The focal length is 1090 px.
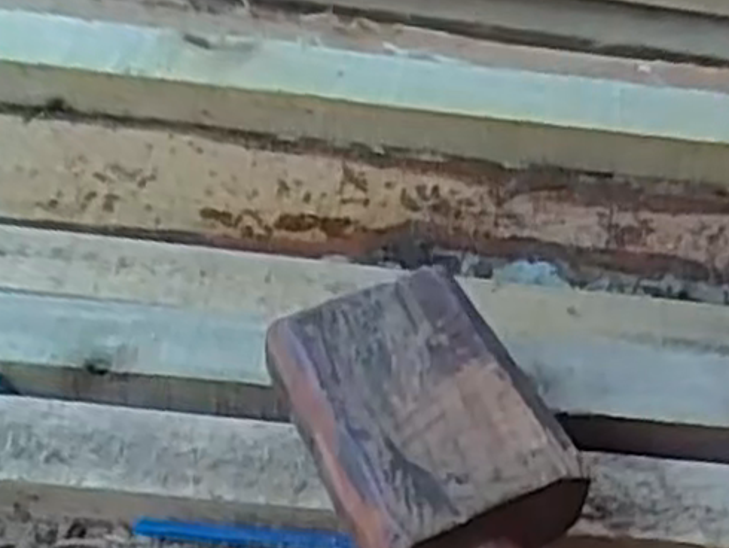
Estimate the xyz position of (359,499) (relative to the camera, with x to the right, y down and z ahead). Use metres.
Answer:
(-0.002, 0.119, 0.576)

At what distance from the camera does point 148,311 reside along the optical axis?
761 millimetres

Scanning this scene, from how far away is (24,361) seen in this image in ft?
2.367

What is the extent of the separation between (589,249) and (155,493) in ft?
1.175

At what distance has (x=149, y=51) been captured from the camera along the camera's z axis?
83.9cm

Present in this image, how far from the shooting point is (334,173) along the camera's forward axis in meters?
0.836

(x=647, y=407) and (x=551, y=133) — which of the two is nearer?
(x=647, y=407)

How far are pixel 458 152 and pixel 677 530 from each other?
34.0 centimetres

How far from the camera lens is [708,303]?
0.784m

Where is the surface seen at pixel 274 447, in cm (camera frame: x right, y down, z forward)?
(-5.4, 10.7, 67.8)

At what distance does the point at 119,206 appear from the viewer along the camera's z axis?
2.742ft

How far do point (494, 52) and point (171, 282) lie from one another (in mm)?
330

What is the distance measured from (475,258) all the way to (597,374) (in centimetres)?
13.9

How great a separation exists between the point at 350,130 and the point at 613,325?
247mm

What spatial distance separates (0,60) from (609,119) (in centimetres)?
45.5

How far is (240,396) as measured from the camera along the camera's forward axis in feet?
2.348

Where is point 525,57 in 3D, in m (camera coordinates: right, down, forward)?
(0.137, -0.183, 0.923)

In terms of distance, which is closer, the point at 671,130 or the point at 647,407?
the point at 647,407

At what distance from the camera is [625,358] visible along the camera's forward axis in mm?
738

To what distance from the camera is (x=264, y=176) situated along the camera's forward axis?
0.839m
